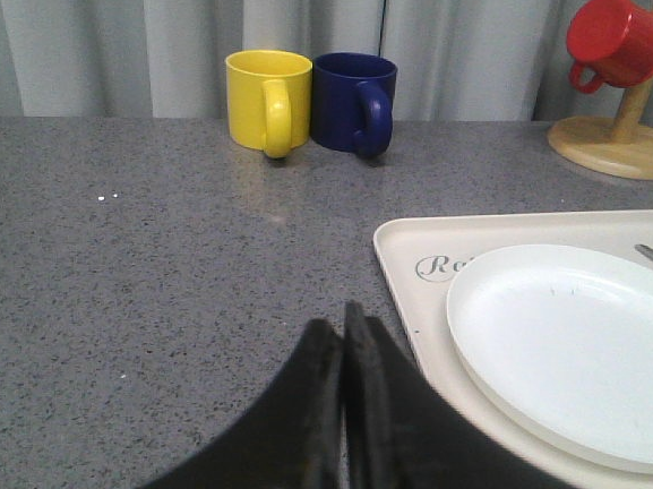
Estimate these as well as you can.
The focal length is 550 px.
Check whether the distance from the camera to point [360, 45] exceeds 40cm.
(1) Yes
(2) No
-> (1)
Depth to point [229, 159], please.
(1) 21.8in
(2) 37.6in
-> (1)
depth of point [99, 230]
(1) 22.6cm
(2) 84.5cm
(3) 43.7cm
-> (3)
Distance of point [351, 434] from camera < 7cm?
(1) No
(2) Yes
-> (1)
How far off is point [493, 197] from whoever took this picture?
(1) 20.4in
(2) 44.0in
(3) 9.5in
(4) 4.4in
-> (1)
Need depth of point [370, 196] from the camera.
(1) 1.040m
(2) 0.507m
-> (2)
